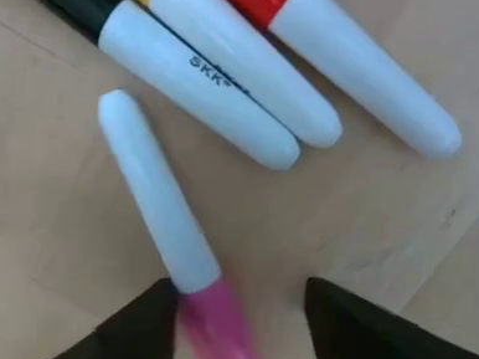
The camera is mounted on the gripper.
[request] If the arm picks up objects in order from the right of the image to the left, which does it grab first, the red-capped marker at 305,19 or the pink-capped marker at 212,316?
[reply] the red-capped marker
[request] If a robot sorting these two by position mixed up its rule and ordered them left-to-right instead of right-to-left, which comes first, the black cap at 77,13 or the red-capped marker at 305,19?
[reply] the black cap
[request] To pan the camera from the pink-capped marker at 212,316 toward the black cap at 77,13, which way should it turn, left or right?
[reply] left
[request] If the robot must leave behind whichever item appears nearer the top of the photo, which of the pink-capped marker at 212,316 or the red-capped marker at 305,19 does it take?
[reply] the pink-capped marker
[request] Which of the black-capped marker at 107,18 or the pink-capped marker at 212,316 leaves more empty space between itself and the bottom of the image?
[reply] the black-capped marker
